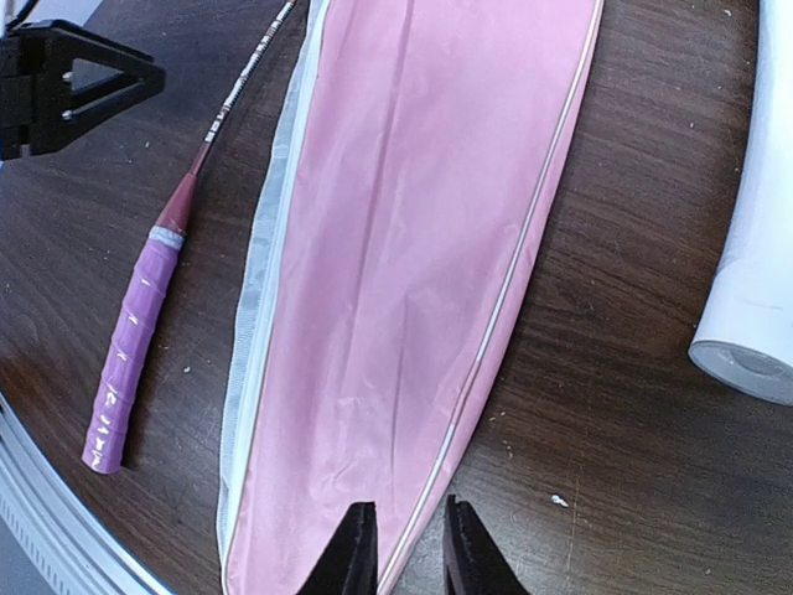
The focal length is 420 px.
The pink racket handle would end up on which side, left or right, if the picture were turned through 360°?

left

After spinning the image half a turn, is the pink racket handle on the left-hand side?

no

